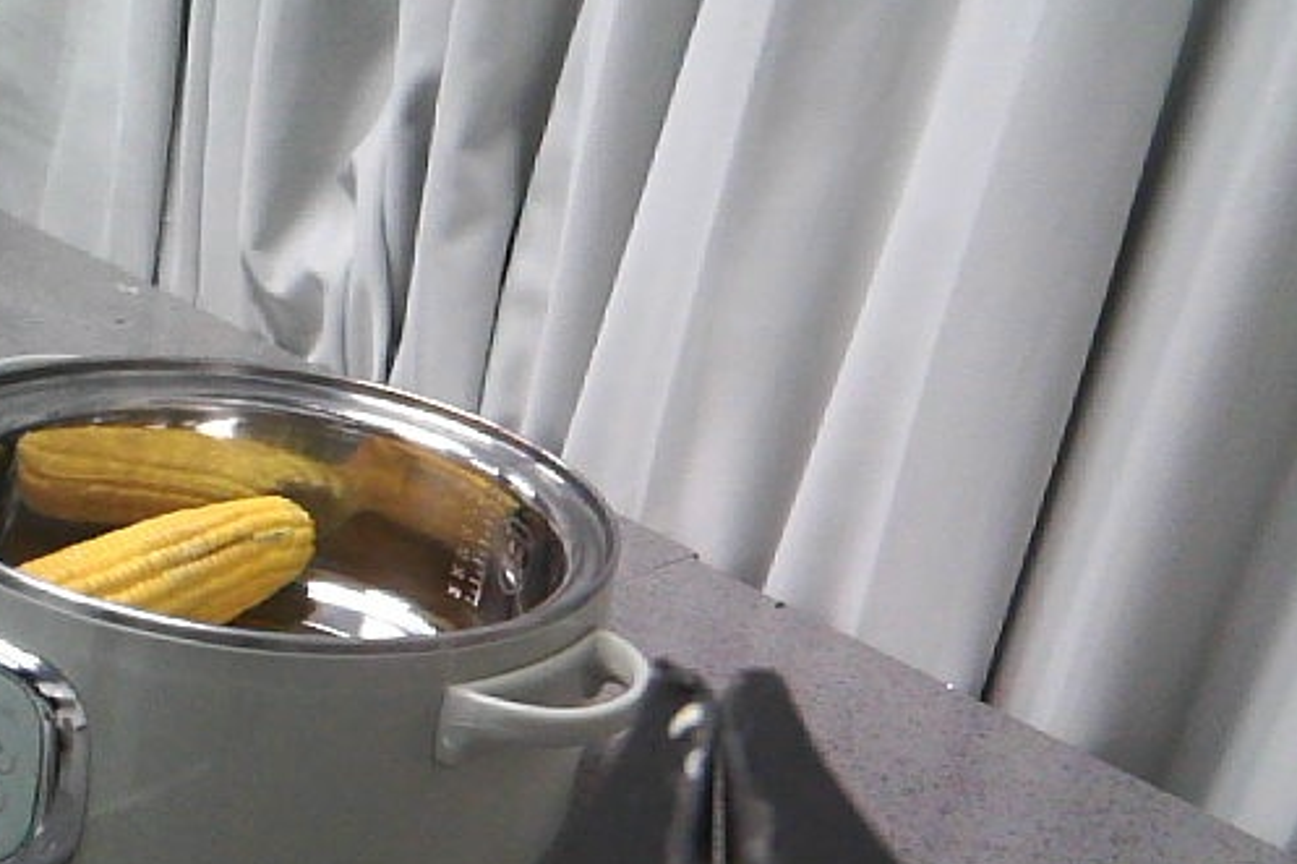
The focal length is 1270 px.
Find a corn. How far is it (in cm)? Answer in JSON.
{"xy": [100, 476], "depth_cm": 49.4}
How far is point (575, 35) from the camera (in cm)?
88.4
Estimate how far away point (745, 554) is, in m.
0.83
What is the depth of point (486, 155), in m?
0.90
